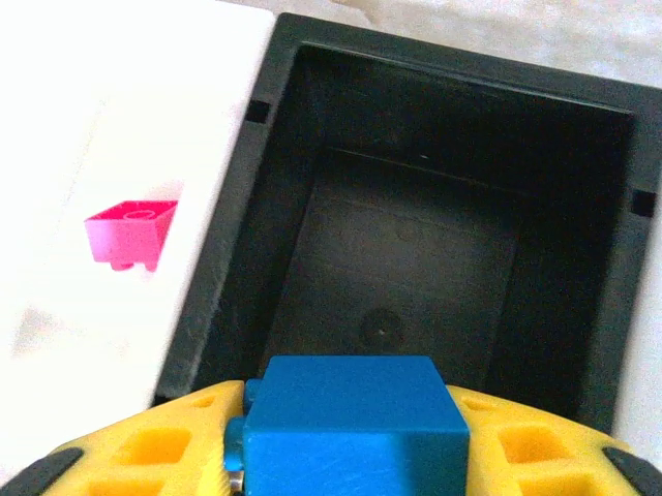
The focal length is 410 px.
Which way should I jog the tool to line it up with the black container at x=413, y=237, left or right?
It's right for the black container at x=413, y=237.

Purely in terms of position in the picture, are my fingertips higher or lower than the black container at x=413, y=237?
In the picture, the fingertips appear lower than the black container at x=413, y=237.

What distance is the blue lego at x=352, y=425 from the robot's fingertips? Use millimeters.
The blue lego at x=352, y=425 is 28 millimeters away.

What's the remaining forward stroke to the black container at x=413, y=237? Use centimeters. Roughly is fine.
10 centimeters ahead.

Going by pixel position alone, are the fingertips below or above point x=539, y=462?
In the picture, the fingertips are above point x=539, y=462.

